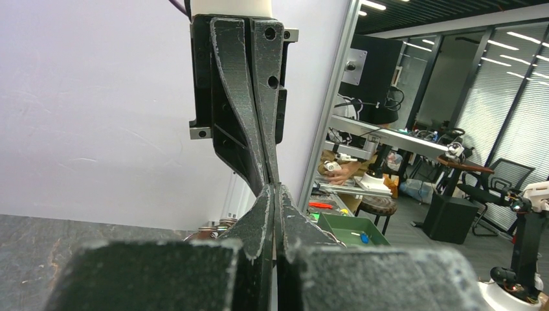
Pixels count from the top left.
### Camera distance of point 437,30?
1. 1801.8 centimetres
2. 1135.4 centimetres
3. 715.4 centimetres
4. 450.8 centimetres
4

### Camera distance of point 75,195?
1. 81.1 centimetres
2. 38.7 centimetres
1

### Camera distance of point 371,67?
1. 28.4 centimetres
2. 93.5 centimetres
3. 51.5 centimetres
2

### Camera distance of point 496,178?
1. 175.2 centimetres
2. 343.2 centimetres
2

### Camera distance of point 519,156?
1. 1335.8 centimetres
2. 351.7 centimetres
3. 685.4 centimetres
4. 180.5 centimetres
2

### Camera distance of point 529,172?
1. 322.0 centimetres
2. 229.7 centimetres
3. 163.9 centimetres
1

